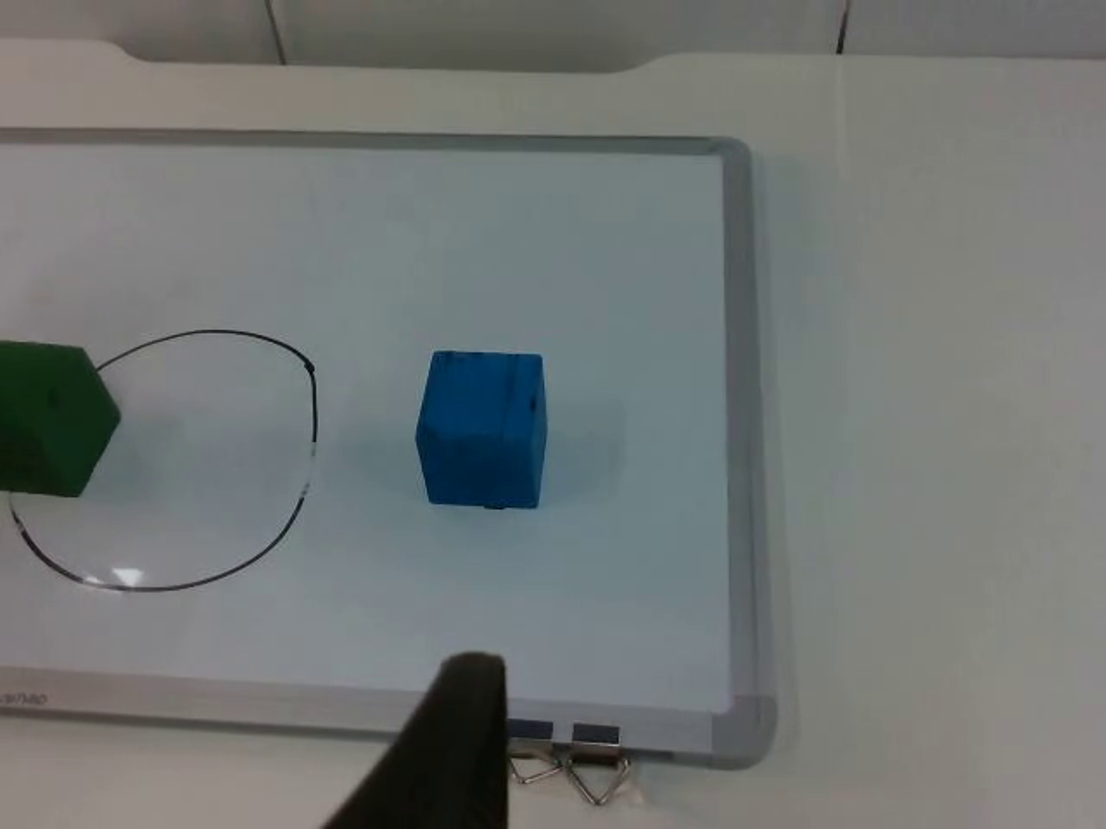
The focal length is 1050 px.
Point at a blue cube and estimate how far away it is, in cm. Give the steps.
Position in the image: (484, 429)
Edges: (479, 504), (484, 353)
Apparent size = √((484 - 479)² + (504 - 353)²) = 151 px
True size ≈ 6.7 cm
Depth = focal length · true size / apparent size = 1050 · 6.7 / 151 = 46.6 cm
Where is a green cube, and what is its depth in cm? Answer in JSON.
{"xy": [52, 415], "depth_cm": 45.1}
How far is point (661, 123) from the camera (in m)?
0.67
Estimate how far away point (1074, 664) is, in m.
0.42
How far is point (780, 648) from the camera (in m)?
0.42
